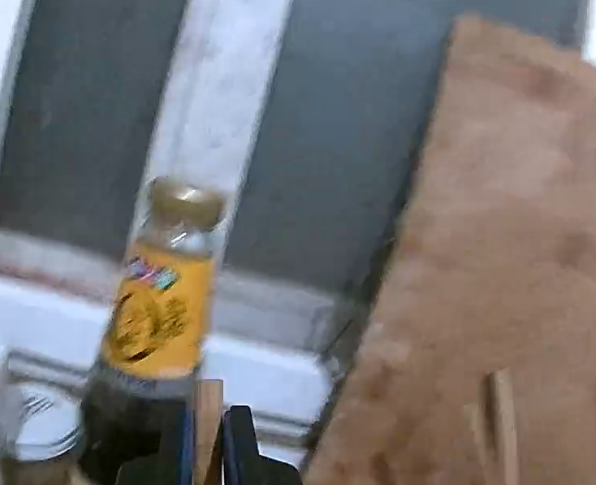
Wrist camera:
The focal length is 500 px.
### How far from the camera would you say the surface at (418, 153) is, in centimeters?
about 30.9 cm

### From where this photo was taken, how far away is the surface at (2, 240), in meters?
about 0.278 m

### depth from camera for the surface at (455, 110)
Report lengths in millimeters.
about 274 mm

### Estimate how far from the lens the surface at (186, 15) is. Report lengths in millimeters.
about 261 mm

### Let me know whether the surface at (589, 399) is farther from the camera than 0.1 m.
yes

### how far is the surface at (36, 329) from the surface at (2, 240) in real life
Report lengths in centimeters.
about 6.4 cm

